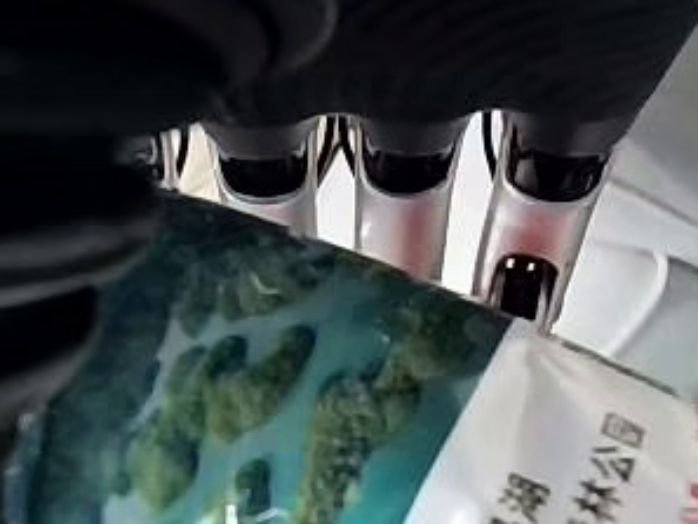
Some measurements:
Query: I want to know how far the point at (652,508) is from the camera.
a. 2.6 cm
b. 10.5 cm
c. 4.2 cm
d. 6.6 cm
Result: d
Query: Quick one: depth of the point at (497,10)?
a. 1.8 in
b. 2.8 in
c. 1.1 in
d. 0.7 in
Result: b
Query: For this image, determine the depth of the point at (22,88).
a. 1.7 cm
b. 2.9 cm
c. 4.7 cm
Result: c
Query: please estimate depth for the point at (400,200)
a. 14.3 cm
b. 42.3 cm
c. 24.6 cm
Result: a
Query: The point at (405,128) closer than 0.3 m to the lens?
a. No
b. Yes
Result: b
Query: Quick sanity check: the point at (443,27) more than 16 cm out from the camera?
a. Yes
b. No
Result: b
